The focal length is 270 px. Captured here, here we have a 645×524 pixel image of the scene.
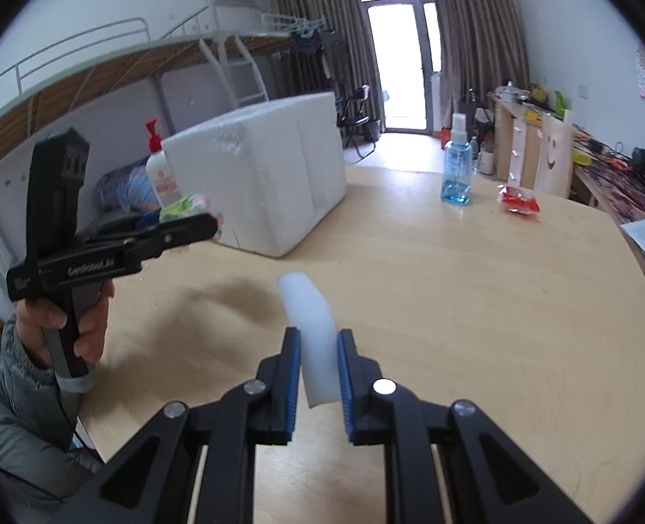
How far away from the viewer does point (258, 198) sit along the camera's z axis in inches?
9.93

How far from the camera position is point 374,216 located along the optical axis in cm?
33.7

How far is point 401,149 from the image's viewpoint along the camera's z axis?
2761mm

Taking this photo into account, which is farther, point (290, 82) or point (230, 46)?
point (290, 82)

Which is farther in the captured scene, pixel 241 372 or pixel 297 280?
pixel 241 372

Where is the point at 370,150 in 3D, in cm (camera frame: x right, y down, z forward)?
(53.8, -125.3, 279.2)

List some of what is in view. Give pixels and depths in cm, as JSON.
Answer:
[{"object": "foam box", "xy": [270, 176], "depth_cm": 25.3}, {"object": "white foam strip", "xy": [310, 320], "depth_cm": 12.5}, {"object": "tissue pack", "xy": [184, 203], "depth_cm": 19.3}]

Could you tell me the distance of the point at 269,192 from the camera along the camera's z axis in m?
0.258

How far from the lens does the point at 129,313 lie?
26.9 centimetres

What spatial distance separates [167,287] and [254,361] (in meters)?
0.176

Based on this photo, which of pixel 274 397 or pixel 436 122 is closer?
pixel 274 397

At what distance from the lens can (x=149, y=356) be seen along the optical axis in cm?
21.4

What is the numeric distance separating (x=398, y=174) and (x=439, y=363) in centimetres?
34.7

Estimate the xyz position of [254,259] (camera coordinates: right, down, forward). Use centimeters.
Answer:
(-7.9, -0.3, 30.7)

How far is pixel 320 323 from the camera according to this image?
124 millimetres

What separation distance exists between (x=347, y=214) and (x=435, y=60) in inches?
138.63

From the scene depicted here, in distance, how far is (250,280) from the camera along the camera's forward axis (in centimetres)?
27.9

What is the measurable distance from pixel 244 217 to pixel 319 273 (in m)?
0.102
